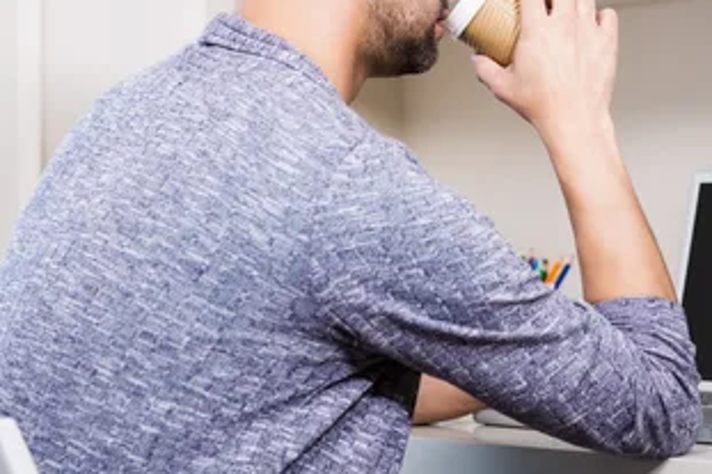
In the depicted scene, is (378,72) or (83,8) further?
(83,8)

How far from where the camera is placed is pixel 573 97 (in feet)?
4.65

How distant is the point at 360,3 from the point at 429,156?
3.01 feet

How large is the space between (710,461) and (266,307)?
47 centimetres

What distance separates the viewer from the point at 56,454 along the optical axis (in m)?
1.09

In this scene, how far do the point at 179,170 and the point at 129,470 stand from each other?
21 cm

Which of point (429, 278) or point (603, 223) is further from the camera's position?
point (603, 223)

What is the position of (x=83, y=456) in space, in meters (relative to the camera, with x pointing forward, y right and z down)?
(1.09, -0.19, 0.15)

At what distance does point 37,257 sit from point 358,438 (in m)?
0.27

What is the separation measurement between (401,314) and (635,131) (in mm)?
1005

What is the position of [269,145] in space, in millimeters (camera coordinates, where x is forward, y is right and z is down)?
(1120, -62, -66)

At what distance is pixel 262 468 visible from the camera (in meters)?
1.11

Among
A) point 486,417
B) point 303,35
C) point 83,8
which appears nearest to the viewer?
point 303,35

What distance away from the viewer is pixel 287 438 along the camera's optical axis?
1126mm

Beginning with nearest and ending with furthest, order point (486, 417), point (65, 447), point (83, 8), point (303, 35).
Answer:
point (65, 447) < point (303, 35) < point (486, 417) < point (83, 8)

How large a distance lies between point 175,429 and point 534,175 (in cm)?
112

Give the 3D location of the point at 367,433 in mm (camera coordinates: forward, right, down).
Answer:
(1188, 9, 149)

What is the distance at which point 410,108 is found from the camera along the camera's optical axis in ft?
7.45

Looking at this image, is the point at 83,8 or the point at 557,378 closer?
the point at 557,378

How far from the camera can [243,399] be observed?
111cm

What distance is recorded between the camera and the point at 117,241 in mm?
1116

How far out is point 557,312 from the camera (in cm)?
116

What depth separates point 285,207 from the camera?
1094 millimetres
